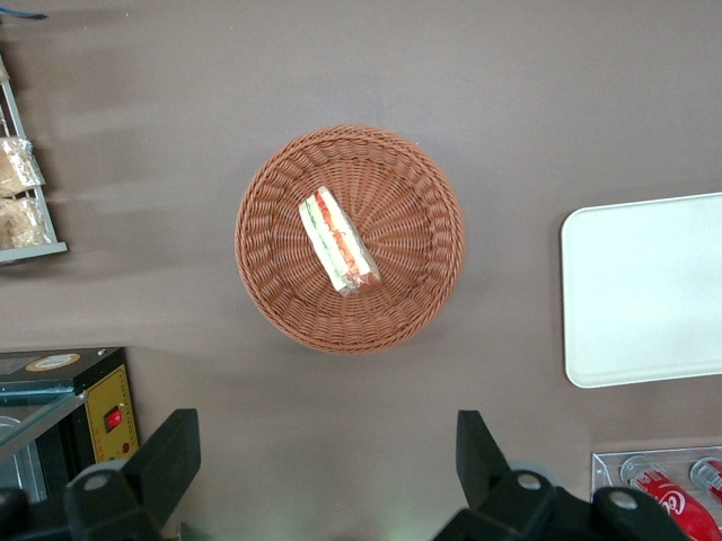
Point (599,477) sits 27 inches from the camera.
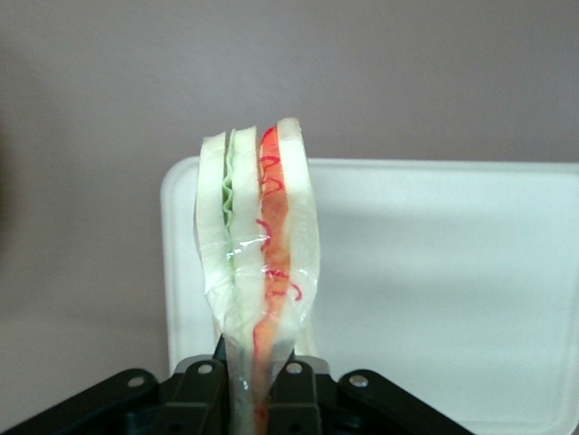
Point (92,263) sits 14 inches from the camera.
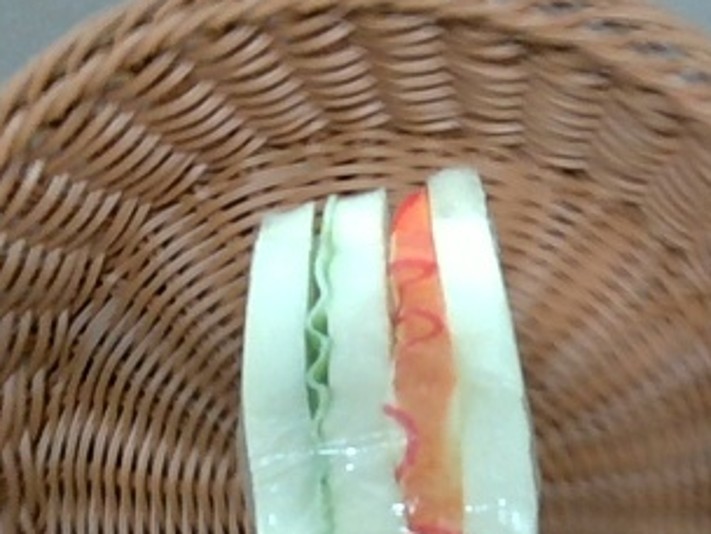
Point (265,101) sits 10 inches from the camera.
